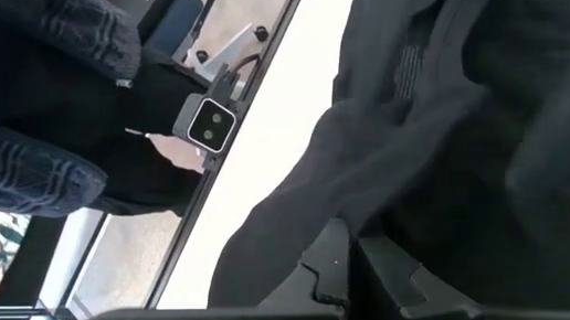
Euclidean the surface at 359,246–the surface at 294,278: 0.023 m
the surface at 294,278 range from camera: 0.067 m
camera range to the surface at 359,246: 0.083 m
